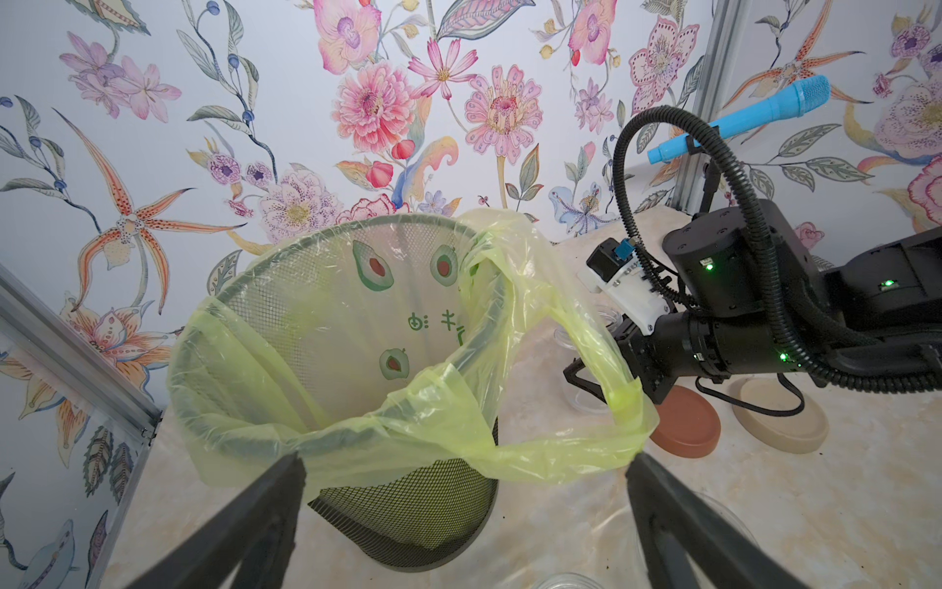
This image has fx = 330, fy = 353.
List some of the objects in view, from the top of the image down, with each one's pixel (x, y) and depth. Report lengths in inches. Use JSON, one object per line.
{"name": "blue microphone", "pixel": [801, 97], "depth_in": 18.9}
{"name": "yellow plastic bag", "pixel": [376, 351], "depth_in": 15.1}
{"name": "terracotta round lid", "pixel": [689, 426], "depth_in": 15.2}
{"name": "beige round lid", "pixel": [804, 432], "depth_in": 14.4}
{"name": "mesh trash can", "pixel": [422, 520], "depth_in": 10.7}

